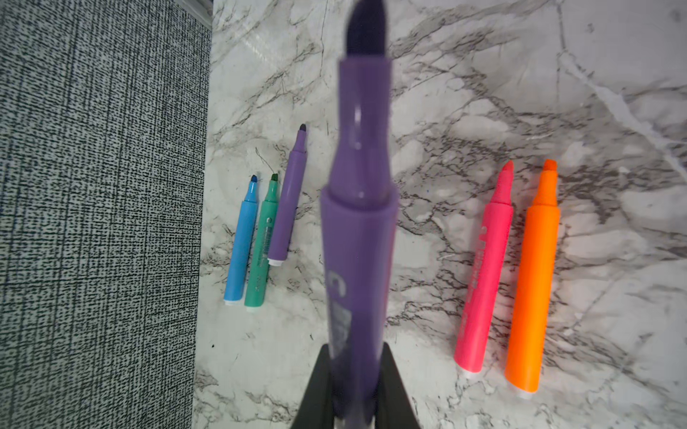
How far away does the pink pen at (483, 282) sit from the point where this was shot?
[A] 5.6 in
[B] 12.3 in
[A] 5.6 in
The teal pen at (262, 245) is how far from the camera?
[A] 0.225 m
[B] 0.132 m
[A] 0.225 m
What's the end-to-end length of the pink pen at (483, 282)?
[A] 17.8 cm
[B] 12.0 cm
[B] 12.0 cm
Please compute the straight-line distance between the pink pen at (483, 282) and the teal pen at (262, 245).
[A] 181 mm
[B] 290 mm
[A] 181 mm
